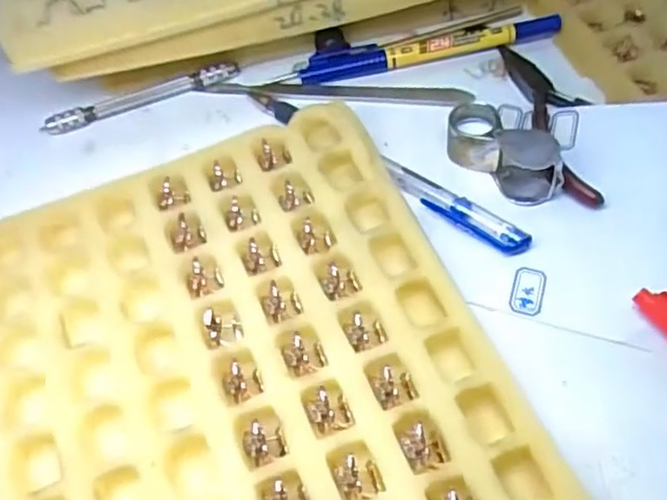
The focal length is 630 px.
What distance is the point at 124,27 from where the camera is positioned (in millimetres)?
281

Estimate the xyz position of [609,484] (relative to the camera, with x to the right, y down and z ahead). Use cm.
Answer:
(9.8, 8.3, 22.2)

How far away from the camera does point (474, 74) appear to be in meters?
0.34

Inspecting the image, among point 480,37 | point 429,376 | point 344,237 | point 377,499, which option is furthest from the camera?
point 480,37

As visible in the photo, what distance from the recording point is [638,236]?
0.27m

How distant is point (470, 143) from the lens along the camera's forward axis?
0.29m

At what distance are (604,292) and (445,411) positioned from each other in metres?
0.09

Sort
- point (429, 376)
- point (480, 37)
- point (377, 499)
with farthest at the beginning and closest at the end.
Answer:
point (480, 37)
point (429, 376)
point (377, 499)

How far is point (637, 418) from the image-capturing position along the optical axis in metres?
0.23

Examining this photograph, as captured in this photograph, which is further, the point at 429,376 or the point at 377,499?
the point at 429,376

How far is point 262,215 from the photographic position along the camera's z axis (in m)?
0.28

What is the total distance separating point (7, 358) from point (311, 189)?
0.14 metres

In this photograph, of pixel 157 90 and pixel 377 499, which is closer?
pixel 377 499

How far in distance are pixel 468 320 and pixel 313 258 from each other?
6.9cm

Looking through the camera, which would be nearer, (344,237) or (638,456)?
(638,456)

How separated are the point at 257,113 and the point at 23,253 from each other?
0.13 meters

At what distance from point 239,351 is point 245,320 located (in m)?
0.01

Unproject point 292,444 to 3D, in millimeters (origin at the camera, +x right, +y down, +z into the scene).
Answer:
(-15, 69, 220)

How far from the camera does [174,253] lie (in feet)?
0.88

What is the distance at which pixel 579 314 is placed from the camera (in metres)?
0.26

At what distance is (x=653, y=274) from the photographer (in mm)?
261

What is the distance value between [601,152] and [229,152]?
0.575 feet

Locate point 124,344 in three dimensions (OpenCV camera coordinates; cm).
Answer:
(-8.2, 3.7, 24.6)
